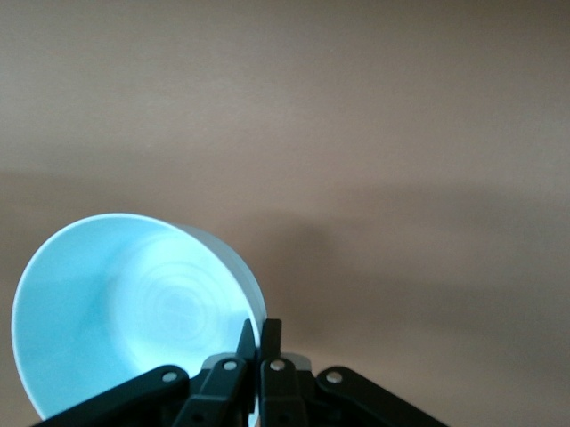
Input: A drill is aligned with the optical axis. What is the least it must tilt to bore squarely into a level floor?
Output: 13°.
